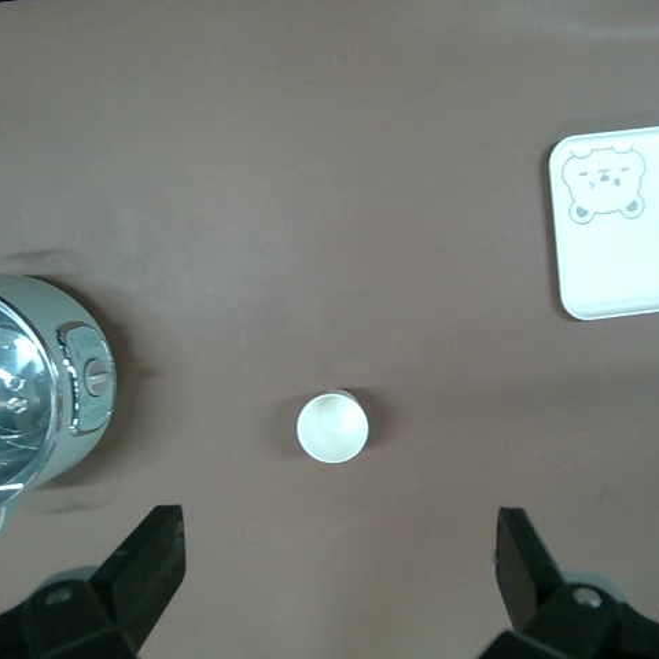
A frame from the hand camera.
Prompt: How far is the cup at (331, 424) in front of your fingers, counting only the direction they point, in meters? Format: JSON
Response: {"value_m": 0.414}

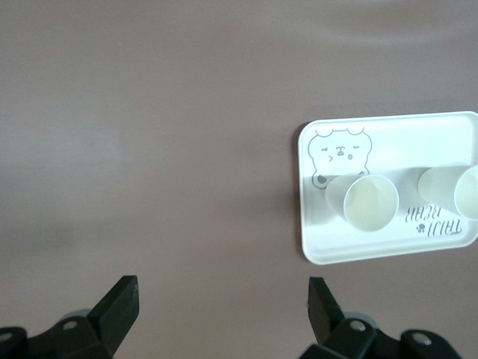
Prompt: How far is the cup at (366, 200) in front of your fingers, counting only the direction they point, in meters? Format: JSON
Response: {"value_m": 0.255}

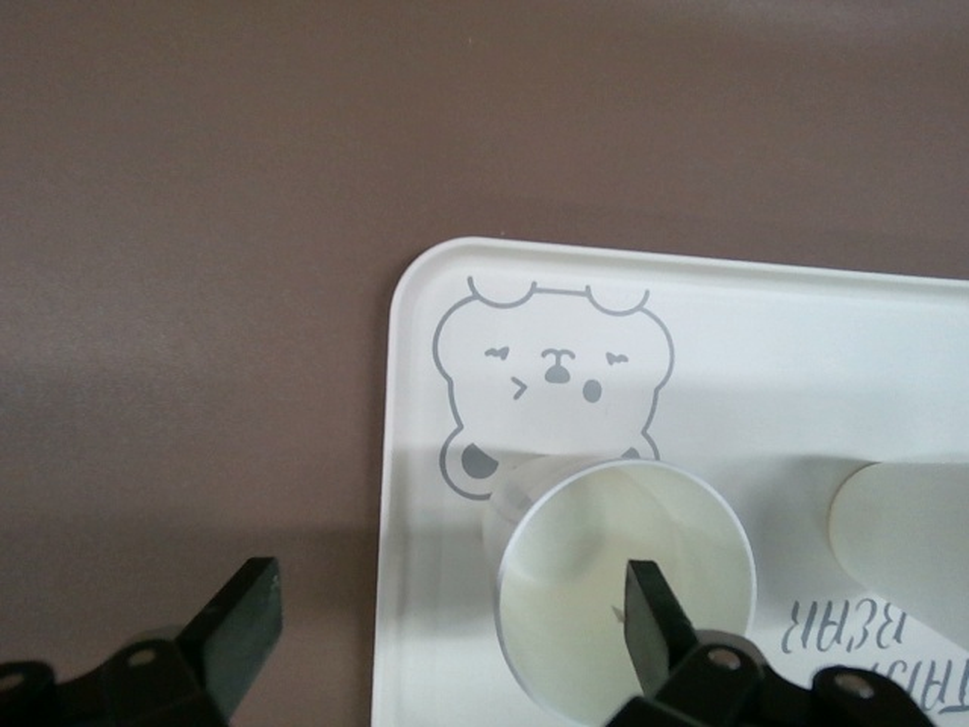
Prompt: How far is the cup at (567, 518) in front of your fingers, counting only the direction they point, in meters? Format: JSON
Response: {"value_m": 0.079}

